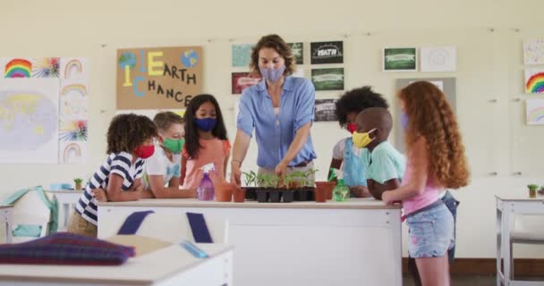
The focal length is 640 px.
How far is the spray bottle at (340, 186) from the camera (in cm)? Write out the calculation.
Edge pixels: (333, 168), (339, 201)
True span ≈ 15.1 cm
Span in pixels = sqrt((339 - 333)^2 + (201 - 168)^2) = 34 px
Distance = focal length * true span / span in pixels = 640 * 15.1 / 34 = 284.2 cm
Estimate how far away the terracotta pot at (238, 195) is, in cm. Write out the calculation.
Edge pixels: (238, 186), (238, 202)
True span ≈ 7.1 cm
Span in pixels = 202 - 186 = 16 px
Distance = focal length * true span / span in pixels = 640 * 7.1 / 16 = 284.0 cm
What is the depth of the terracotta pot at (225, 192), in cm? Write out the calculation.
Edge pixels: (224, 181), (224, 202)
True span ≈ 9.4 cm
Span in pixels = 202 - 181 = 21 px
Distance = focal length * true span / span in pixels = 640 * 9.4 / 21 = 286.5 cm
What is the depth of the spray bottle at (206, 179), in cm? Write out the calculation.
Edge pixels: (206, 164), (205, 200)
True span ≈ 17.0 cm
Span in pixels = sqrt((206 - 205)^2 + (200 - 164)^2) = 36 px
Distance = focal length * true span / span in pixels = 640 * 17.0 / 36 = 302.2 cm
